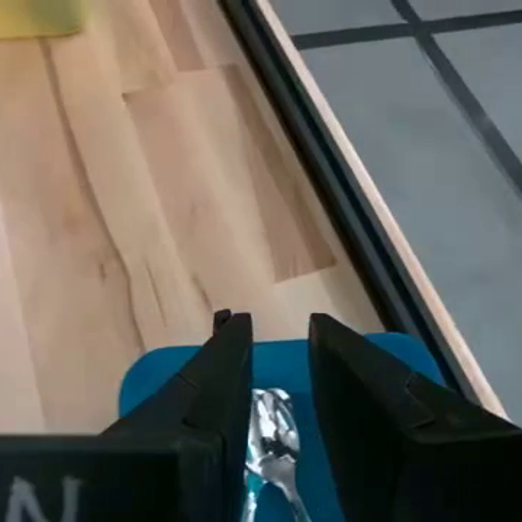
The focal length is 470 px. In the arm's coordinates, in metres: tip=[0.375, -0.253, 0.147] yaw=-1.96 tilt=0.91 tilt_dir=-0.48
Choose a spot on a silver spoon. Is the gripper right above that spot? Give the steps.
Silver spoon: pixel (271, 457)
Where the gripper would land: (231, 444)
Error right in the picture ≈ 0.017 m
Error up in the picture ≈ -0.008 m
Picture right, in the arm's axes = (cos(yaw), sin(yaw)) = (cos(-1.96), sin(-1.96)) = (-0.379, -0.925)
Picture up, in the arm's axes = (-sin(yaw), cos(yaw)) = (0.925, -0.379)
Move = error right × picture right + error up × picture up = 0.017 × (-0.379, -0.925) + (-0.008) × (0.925, -0.379) = (-0.014, -0.013) m
Target = tip + move = (0.375, -0.253) + (-0.014, -0.013) = (0.361, -0.266) m
Length of the move = √((-0.014)² + (-0.013)²) = 0.019 m
Lined up (within 0.02 m)? 0.019 < 0.02, so yes
